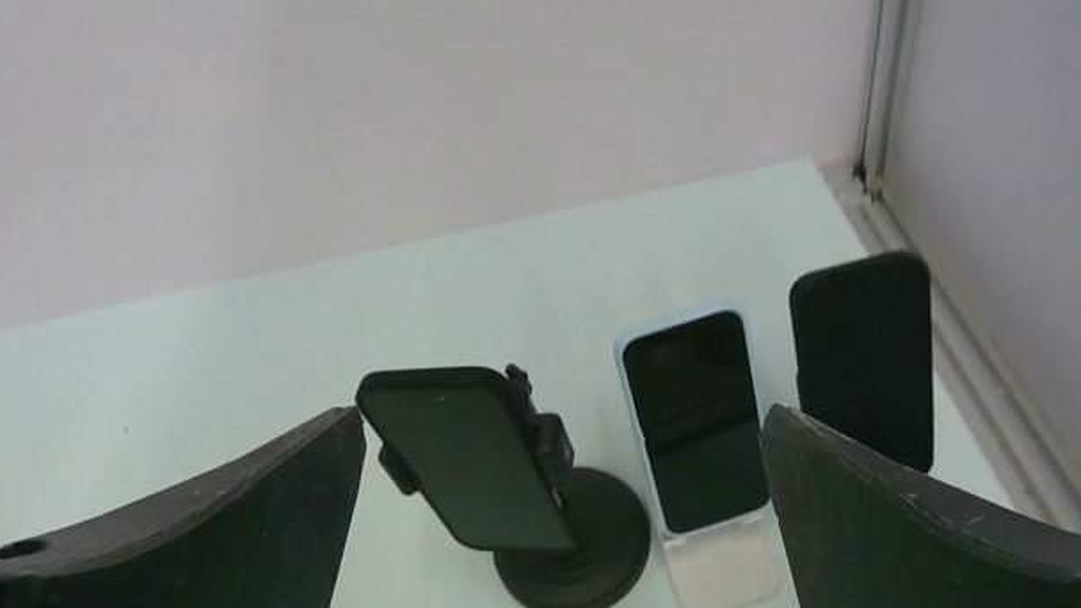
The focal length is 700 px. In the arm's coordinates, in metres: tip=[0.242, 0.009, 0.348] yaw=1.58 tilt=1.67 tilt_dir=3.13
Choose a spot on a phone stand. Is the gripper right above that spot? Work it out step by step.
Phone stand: at (580, 578)
Going straight down, the gripper lands: below the picture
Offset right in the picture ≈ -0.060 m
Offset up in the picture ≈ 0.120 m
Picture right, in the arm's axes = (cos(yaw), sin(yaw)) = (cos(1.58), sin(1.58)) = (-0.009, 1.000)
Picture up, in the arm's axes = (-sin(yaw), cos(yaw)) = (-1.000, -0.009)
Move = offset right × picture right + offset up × picture up = -0.060 × (-0.009, 1.000) + 0.120 × (-1.000, -0.009) = (-0.119, -0.061) m
Target = tip + move = (0.242, 0.009) + (-0.119, -0.061) = (0.123, -0.052) m
Distance to move = √((-0.119)² + (-0.061)²) = 0.134 m
Lined up (within 0.02 m)? 0.134 ≥ 0.02, so no
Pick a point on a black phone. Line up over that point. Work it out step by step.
Black phone: at (448, 425)
Going straight down, the gripper lands: below the picture
Offset right in the picture ≈ -0.080 m
Offset up in the picture ≈ 0.103 m
Picture right, in the arm's axes = (cos(yaw), sin(yaw)) = (cos(1.58), sin(1.58)) = (-0.009, 1.000)
Picture up, in the arm's axes = (-sin(yaw), cos(yaw)) = (-1.000, -0.009)
Move = offset right × picture right + offset up × picture up = -0.080 × (-0.009, 1.000) + 0.103 × (-1.000, -0.009) = (-0.102, -0.081) m
Target = tip + move = (0.242, 0.009) + (-0.102, -0.081) = (0.140, -0.072) m
Distance to move = √((-0.102)² + (-0.081)²) = 0.130 m
Lined up already (within 0.02 m)? 0.130 ≥ 0.02, so no
